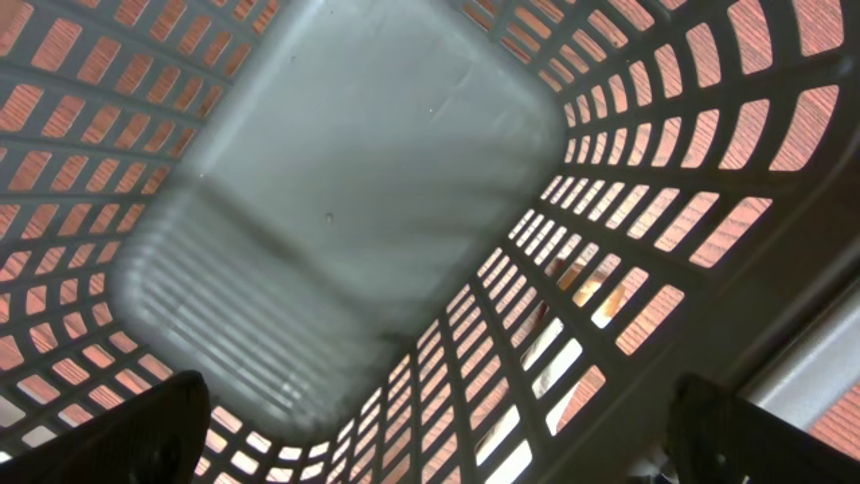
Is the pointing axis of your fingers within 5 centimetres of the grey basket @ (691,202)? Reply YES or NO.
NO

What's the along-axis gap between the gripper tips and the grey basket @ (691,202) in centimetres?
approx. 8.4 centimetres

